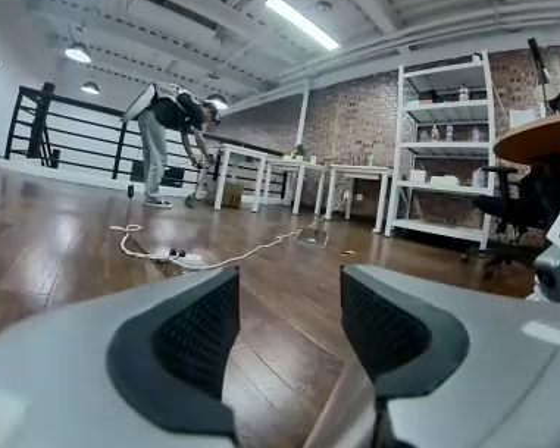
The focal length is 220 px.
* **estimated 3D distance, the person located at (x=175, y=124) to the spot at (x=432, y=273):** 2.39 m
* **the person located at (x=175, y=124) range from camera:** 1.86 m
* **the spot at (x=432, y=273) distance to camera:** 1.25 m
